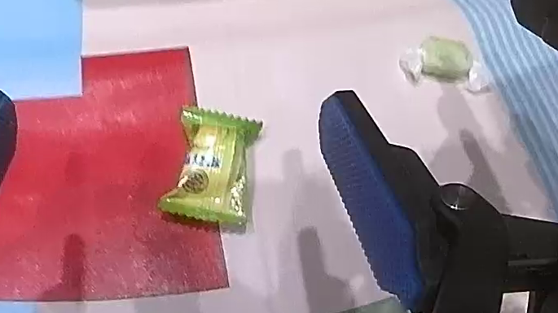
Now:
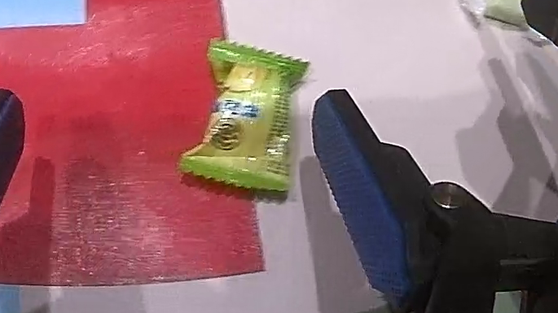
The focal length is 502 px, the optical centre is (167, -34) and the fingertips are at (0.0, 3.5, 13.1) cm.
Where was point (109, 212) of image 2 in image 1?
[105, 243]
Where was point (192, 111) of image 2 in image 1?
[168, 163]
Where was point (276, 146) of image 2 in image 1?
[235, 190]
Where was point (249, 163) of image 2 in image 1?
[214, 203]
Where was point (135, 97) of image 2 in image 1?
[123, 153]
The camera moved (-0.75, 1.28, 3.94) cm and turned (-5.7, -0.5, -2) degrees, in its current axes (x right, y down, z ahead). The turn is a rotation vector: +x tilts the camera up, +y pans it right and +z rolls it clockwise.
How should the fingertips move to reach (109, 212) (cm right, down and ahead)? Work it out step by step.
Same point in image 1: (105, 243)
Lens distortion: too large to triangulate
Estimated depth ≈ 12.9 cm
Right of the camera ≈ -1.6 cm
Down from the camera ≈ 7.0 cm
Offset = (right, down, depth) - fingertips = (-1.6, 7.0, 12.9) - (0.0, 3.5, 13.1) = (-1.6, 3.5, -0.2) cm
If I closed now, would that point be between the fingertips? no
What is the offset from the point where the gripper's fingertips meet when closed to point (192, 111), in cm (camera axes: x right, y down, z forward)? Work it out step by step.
Same point in image 1: (168, 163)
Lens distortion: small
With the camera's turn undone = (168, 163) rotated by (5.7, 0.5, 2) degrees = (166, 107)
Shift in x = 166 - 192 = -26 px
Pixels from centre = 166 - 167 = -1 px
Depth = (focal length × move right - pixels from centre × move ahead) / shift = (502 × (-0.75) - (-1) × 3.94) / (-26) = (-376.5 - (-3.94)) / (-26) = -372.56 / (-26) = 14.3 cm
Right of the camera ≈ 0.7 cm
Down from the camera ≈ 4.3 cm
Offset = (right, down, depth) - fingertips = (0.7, 4.3, 14.3) - (0.0, 3.5, 13.1) = (0.7, 0.8, 1.2) cm
If I closed now, would that point be between the fingertips? maybe
